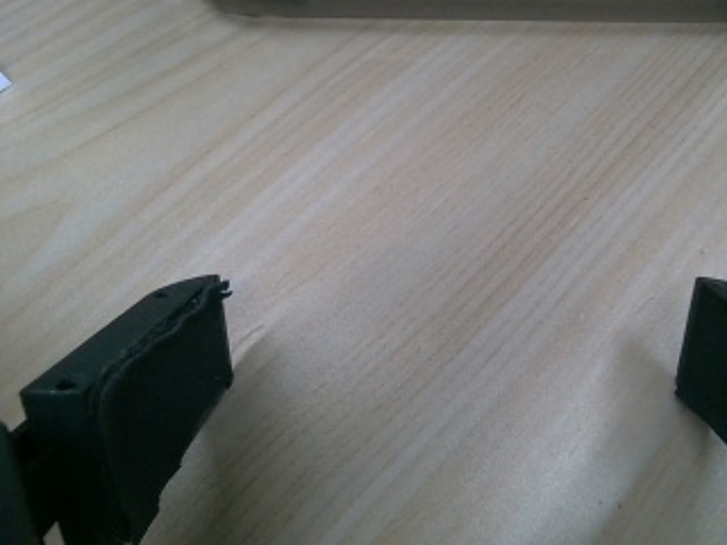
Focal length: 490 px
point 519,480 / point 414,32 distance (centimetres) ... 12
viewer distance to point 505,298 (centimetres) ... 10
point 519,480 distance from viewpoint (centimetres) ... 9
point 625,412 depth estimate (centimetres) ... 9
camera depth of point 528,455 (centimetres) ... 9
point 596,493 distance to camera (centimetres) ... 9
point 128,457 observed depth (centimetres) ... 6
